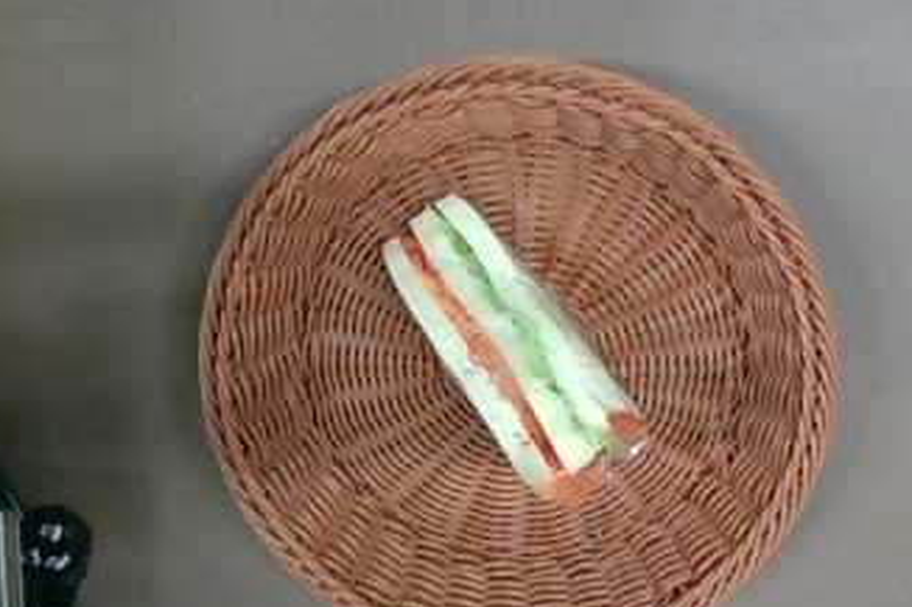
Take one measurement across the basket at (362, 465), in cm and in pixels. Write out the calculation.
Physical span ≈ 28.9 cm
Edges: (202, 362), (835, 362)
Span in pixels = 835 - 202 = 633 px
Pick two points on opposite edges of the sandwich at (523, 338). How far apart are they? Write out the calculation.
Physical span ≈ 5.5 cm
Edges: (460, 385), (564, 310)
Span in pixels = √((564 - 460)² + (385 - 310)²) = 128 px
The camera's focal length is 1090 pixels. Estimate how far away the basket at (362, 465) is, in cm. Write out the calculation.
Distance = focal length × physical span / span in pixels = 1090 × 28.9 / 633 = 49.8 cm
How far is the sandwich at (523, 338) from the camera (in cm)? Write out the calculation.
Distance = focal length × physical span / span in pixels = 1090 × 5.5 / 128 = 46.8 cm
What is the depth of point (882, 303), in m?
0.547
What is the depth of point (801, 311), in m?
0.488
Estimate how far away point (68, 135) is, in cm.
51.8
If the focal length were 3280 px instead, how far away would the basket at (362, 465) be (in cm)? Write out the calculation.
Distance = focal length × physical span / span in pixels = 3280 × 28.9 / 633 = 149.8 cm
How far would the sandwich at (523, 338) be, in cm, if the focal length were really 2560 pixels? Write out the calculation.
Distance = focal length × physical span / span in pixels = 2560 × 5.5 / 128 = 110.0 cm
